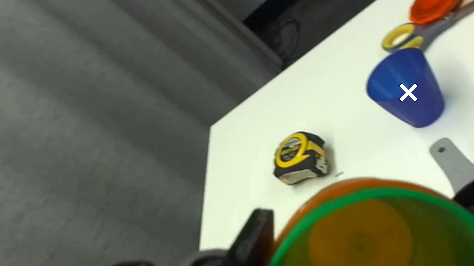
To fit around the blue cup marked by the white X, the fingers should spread 73mm.
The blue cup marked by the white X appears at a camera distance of 512mm.
